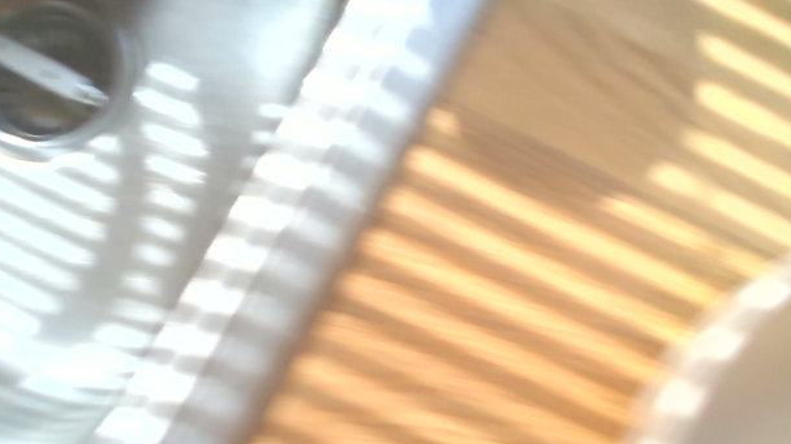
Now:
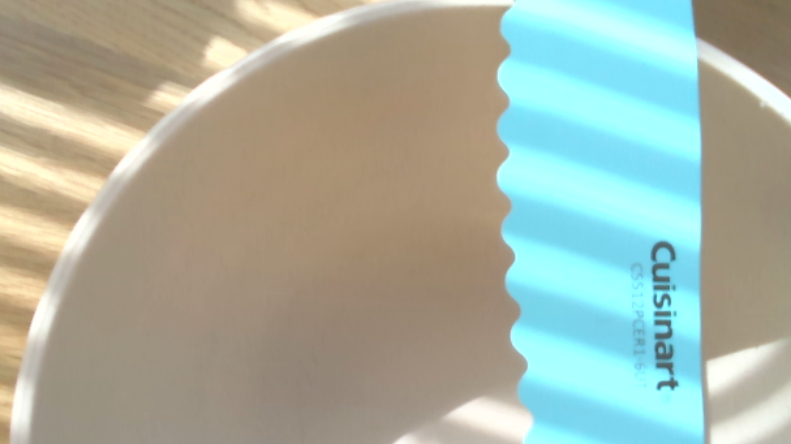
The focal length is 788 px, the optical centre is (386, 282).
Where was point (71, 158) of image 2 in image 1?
[539, 246]
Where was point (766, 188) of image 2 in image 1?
out of view
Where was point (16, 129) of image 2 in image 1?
[499, 218]
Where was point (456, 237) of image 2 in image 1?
out of view
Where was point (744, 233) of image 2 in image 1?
out of view
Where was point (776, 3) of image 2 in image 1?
out of view
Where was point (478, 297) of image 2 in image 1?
out of view
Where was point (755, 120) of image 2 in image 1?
out of view
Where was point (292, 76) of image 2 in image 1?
out of view
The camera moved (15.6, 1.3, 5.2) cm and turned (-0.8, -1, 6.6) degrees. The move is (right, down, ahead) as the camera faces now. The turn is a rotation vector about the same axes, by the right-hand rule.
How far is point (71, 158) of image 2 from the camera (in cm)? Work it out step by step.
Match in image 1: (539, 246)
Lens distortion: small
Without the rotation = (539, 246) rotated by (0.8, 1, -6.6) degrees = (548, 217)
Parallax in x = 548 − 71 = 477 px
Pixels from centre = 548 − 386 = 162 px
Depth = (focal length × move right − pixels from centre × move ahead) / parallax = (788 × 15.6 − 162 × 5.2) / 477 = (12292.8 − 842.4) / 477 = 11450.4 / 477 = 24.0 cm
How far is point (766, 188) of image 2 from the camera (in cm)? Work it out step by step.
Match in image 1: out of view, so can't triangulate
Depth by eye ≈ 18.2 cm
